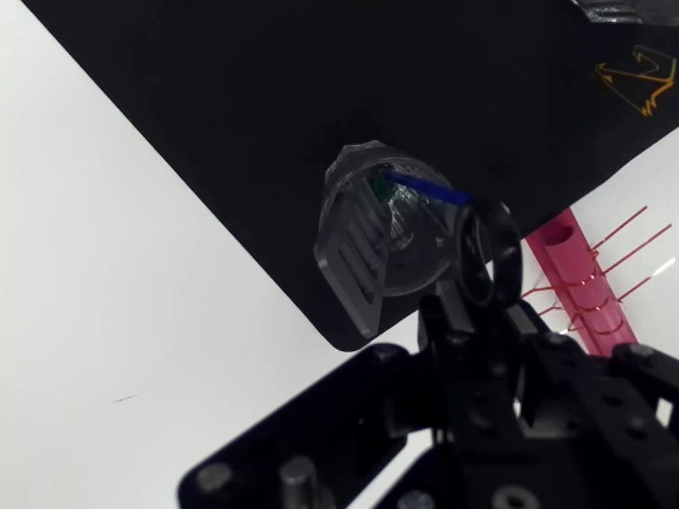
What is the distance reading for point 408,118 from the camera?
0.394 meters

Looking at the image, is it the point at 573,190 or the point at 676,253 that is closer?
the point at 573,190

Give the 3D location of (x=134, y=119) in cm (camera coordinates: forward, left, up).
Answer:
(38.5, 14.1, 9.4)

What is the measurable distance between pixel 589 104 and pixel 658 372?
0.345 metres

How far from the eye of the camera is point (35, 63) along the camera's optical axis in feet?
1.217

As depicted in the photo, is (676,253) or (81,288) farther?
(676,253)

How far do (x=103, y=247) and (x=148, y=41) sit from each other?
15.4cm

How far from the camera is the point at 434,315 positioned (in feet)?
0.509

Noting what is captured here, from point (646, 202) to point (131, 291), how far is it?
0.429 meters

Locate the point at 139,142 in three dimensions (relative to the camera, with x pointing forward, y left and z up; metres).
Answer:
(0.393, 0.140, 0.079)

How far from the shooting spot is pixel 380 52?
1.236 feet

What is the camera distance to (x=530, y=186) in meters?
0.421

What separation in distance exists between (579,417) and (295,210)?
33.4 centimetres

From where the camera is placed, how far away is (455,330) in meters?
0.134

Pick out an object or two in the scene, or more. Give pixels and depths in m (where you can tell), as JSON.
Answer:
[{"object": "blue strip", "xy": [430, 188]}, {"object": "pink tube", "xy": [581, 284], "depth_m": 0.431}]

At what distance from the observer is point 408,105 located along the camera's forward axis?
0.391 m

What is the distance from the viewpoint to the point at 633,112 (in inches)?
15.99

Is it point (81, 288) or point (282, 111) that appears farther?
point (81, 288)
